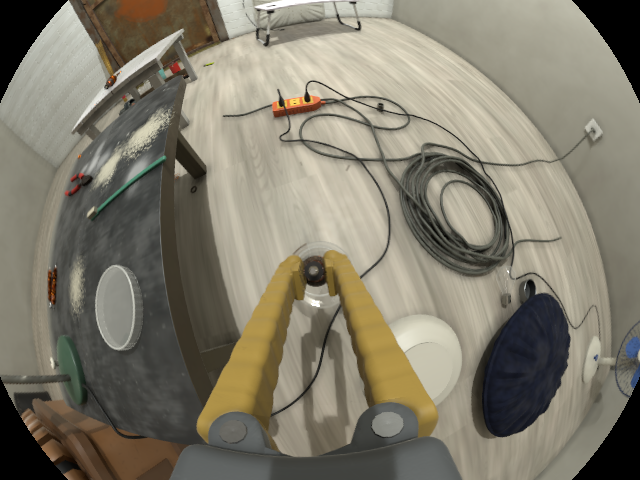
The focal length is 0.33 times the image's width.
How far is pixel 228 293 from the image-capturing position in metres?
0.441

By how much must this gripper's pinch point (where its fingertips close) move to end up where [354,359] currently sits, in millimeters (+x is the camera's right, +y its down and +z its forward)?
(78, 214, 154)

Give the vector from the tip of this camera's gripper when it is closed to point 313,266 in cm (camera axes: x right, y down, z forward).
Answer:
(-0.1, -0.8, -1.5)

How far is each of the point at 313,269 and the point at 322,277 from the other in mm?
37

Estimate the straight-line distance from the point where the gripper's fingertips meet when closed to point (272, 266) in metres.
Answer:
0.248

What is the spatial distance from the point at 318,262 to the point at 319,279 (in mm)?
18

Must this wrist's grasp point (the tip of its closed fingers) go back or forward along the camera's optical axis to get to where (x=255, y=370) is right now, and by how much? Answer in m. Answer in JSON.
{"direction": "back", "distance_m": 0.156}

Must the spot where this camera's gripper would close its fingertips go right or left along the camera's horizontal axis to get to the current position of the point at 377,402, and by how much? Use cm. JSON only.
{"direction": "right", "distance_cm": 2.6}

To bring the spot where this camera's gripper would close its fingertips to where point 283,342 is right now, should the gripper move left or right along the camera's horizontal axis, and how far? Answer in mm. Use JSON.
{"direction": "left", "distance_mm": 18}

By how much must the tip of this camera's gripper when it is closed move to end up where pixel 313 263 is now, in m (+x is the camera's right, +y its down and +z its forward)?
(-0.001, -0.010, -0.011)

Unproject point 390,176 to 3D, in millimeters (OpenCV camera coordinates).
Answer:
(186, -167, 515)

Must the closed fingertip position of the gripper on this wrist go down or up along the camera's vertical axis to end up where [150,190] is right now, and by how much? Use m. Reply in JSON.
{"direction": "up", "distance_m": 0.097}

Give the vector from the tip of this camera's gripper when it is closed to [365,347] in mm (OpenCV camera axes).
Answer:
(26, 13, -148)

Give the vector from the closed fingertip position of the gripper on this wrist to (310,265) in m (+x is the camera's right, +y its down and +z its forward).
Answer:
(-0.004, -0.008, -0.011)

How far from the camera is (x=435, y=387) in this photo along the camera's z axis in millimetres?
306

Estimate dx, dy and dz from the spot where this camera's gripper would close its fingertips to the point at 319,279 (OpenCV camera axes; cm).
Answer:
(0.6, 0.6, -1.3)

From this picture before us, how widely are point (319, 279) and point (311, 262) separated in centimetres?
2.0

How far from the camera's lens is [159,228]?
0.583 ft

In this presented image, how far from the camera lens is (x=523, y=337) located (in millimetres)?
271

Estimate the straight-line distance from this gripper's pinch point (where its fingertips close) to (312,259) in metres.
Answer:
0.020
